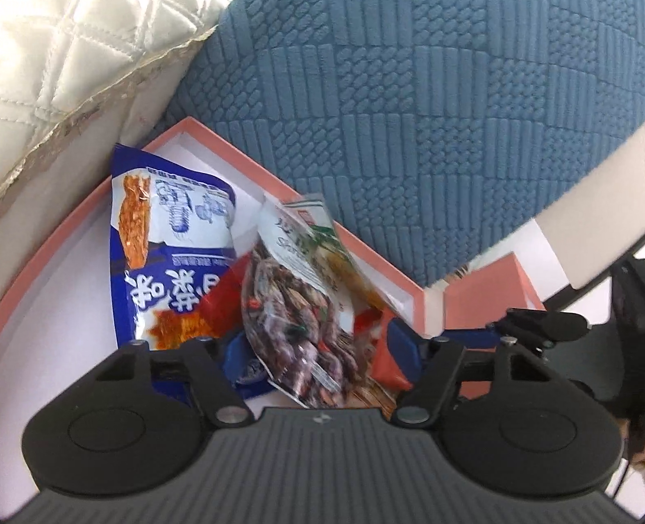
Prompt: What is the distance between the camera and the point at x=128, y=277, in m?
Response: roughly 0.153 metres

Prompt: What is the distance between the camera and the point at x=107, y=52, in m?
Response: roughly 0.094 metres

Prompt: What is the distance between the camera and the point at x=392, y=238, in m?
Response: roughly 0.322 metres

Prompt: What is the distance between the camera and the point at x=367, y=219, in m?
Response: roughly 0.308 metres

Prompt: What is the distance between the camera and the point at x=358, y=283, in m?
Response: roughly 0.249 metres

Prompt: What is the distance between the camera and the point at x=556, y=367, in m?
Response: roughly 0.164 metres

